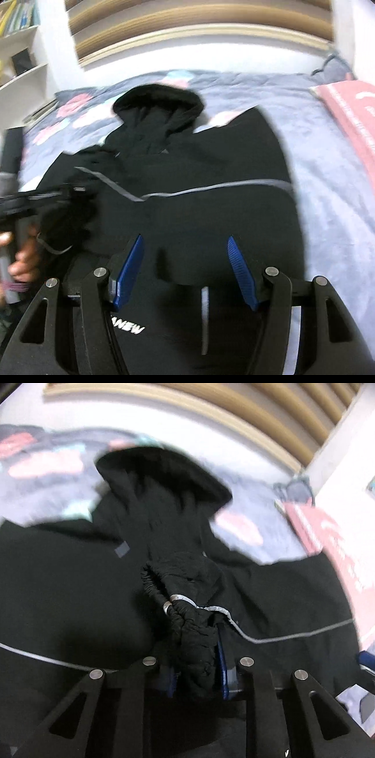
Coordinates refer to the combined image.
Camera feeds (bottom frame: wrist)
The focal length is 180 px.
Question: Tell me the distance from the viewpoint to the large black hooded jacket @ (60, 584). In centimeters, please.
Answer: about 15.1 cm

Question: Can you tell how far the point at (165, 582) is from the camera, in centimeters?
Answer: about 12.3 cm

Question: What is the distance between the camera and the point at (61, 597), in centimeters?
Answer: about 14.5 cm

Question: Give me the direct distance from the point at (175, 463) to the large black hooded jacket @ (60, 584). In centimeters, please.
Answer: about 29.1 cm

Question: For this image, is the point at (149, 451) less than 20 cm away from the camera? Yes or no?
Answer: no

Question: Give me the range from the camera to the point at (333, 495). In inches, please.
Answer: about 25.2 in

